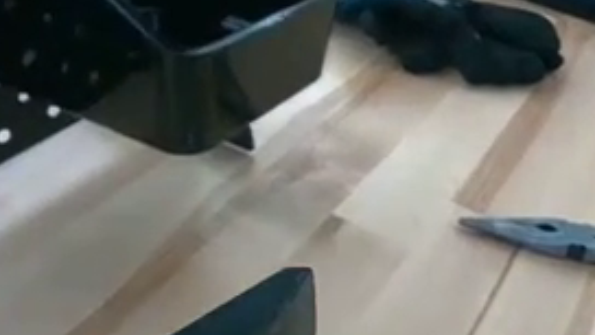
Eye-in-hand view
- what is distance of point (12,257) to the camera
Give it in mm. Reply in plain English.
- From the viewpoint of this photo, point (12,257) is 313 mm away.
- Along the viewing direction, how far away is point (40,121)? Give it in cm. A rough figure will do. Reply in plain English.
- The camera sees point (40,121) at a depth of 33 cm.
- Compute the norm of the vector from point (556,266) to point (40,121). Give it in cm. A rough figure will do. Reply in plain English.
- The actual distance between point (556,266) and point (40,121) is close to 24 cm.
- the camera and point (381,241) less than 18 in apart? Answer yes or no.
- Yes
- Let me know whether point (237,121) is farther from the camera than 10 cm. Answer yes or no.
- Yes
